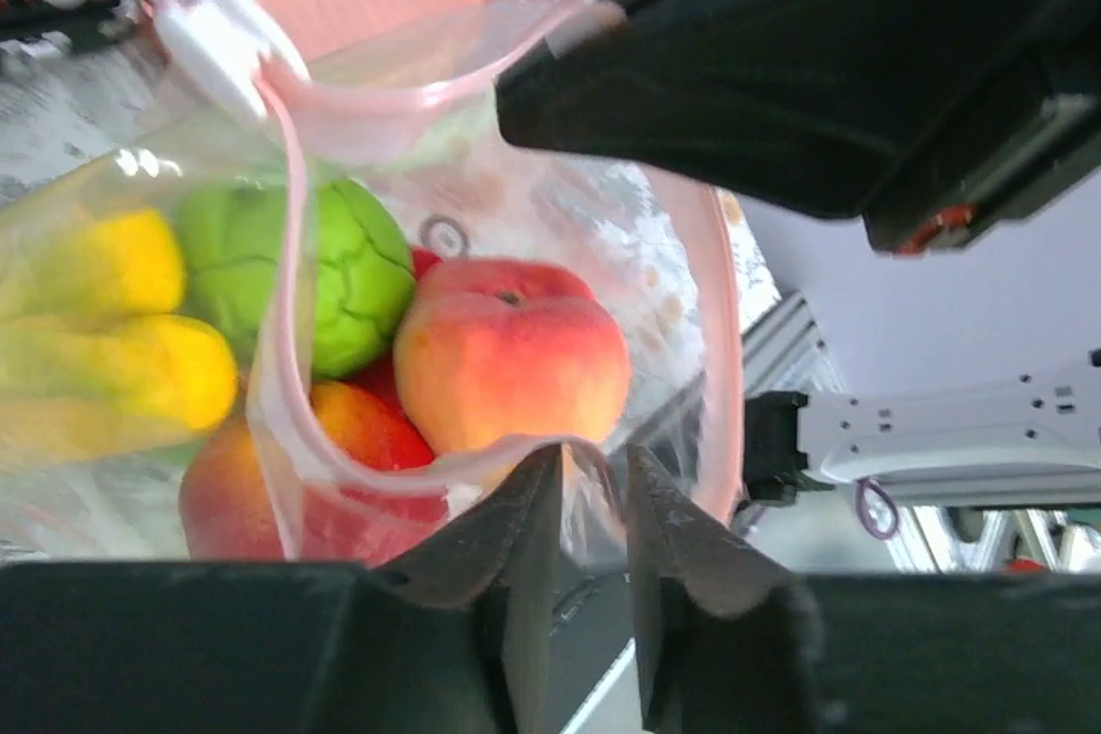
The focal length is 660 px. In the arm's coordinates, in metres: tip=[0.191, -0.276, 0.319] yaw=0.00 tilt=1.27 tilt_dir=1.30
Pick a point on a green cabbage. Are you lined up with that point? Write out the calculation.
Green cabbage: at (331, 276)
Where the gripper would land, going straight down: (238, 521)
Gap right in the image ~ -0.040 m (measured parallel to the ground, though from here the point appears right of the landing spot)
Gap up in the image ~ 0.056 m
Image right, in the arm's axes = (cos(yaw), sin(yaw)) = (cos(0.00), sin(0.00)) = (1.000, 0.000)
Image up, in the arm's axes = (-sin(yaw), cos(yaw)) = (0.000, 1.000)
Move = gap right * image right + gap up * image up = -0.040 * (1.000, 0.000) + 0.056 * (0.000, 1.000) = (-0.040, 0.056) m
Goal = tip + move = (0.191, -0.276) + (-0.040, 0.056) = (0.151, -0.220) m
Distance to move = sqrt((-0.040)**2 + 0.056**2) = 0.069 m
Lined up (within 0.02 m)? 0.069 >= 0.02, so no
